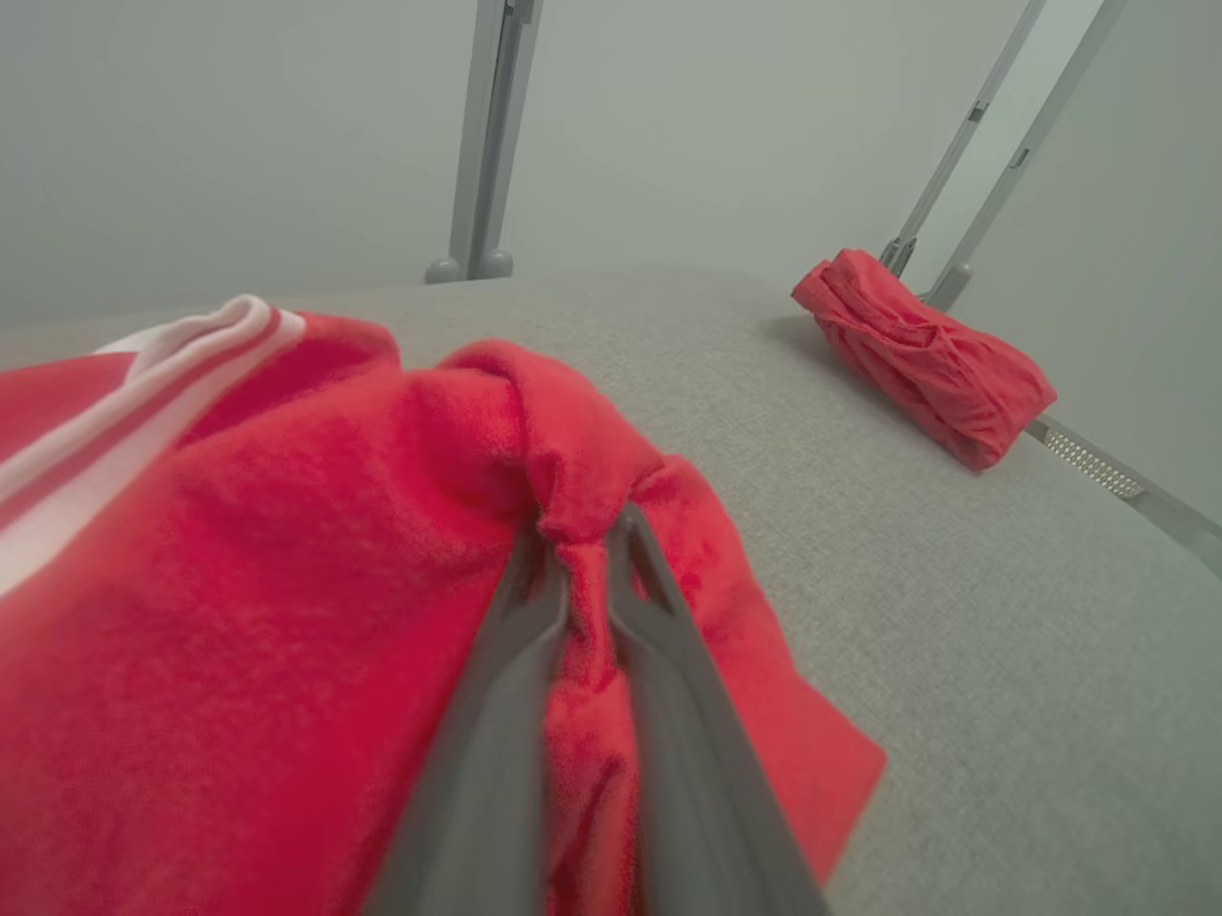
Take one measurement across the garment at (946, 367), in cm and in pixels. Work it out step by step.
Actual size ≈ 14.4 cm
Opposite edges: (825, 263), (1019, 431)
Apparent size = √((1019 − 825)² + (431 − 263)²) = 257 px
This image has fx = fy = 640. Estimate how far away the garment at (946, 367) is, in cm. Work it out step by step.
Depth = focal length × actual size / apparent size = 640 × 14.4 / 257 = 35.9 cm
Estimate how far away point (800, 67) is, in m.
0.795
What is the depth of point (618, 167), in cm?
74.5
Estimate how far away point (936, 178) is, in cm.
115.3
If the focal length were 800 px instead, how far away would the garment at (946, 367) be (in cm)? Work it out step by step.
Depth = focal length × actual size / apparent size = 800 × 14.4 / 257 = 44.8 cm
